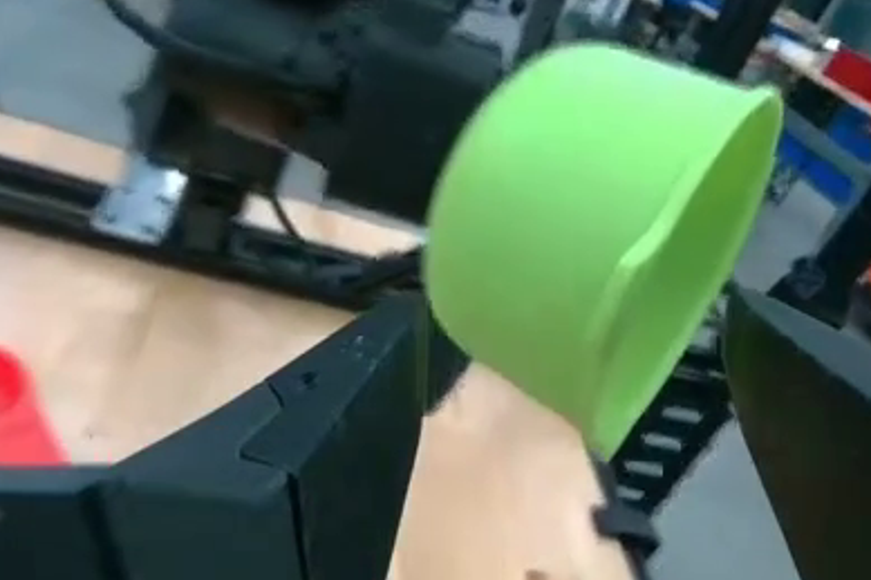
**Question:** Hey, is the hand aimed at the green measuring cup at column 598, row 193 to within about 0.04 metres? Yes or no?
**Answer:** yes

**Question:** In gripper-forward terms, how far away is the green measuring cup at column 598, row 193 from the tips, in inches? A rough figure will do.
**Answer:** 1 inch

